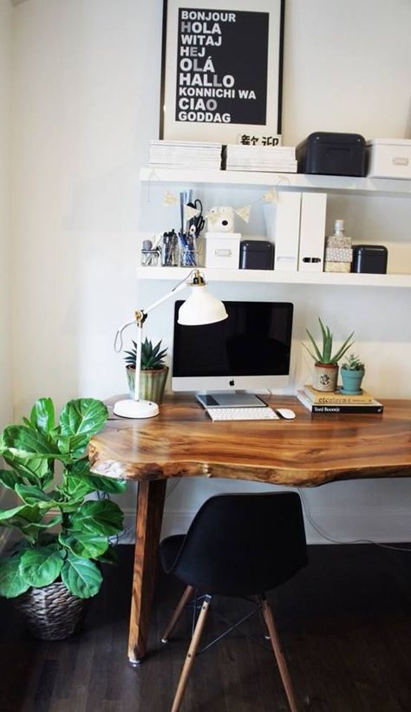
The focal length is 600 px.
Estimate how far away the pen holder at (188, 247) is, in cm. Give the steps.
Edges: (187, 233), (189, 267)
Physical span across the view ≈ 13.9 cm
Apparent span = √((189 − 187)² + (267 − 233)²) = 34 px
Distance = focal length × physical span / apparent span = 600 × 13.9 / 34 = 245.3 cm
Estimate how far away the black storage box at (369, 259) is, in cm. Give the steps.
Edges: (352, 259), (387, 259)
Physical span across the view ≈ 14.6 cm
Apparent span = 387 − 352 = 35 px
Distance = focal length × physical span / apparent span = 600 × 14.6 / 35 = 250.3 cm
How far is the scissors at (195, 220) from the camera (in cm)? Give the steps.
Edges: (194, 200), (197, 237)
Physical span across the view ≈ 15.5 cm
Apparent span = √((197 − 194)² + (237 − 200)²) = 37 px
Distance = focal length × physical span / apparent span = 600 × 15.5 / 37 = 251.4 cm
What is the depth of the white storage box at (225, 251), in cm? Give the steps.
Edges: (222, 232), (223, 269)
Physical span across the view ≈ 14.9 cm
Apparent span = √((223 − 222)² + (269 − 232)²) = 37 px
Distance = focal length × physical span / apparent span = 600 × 14.9 / 37 = 241.6 cm
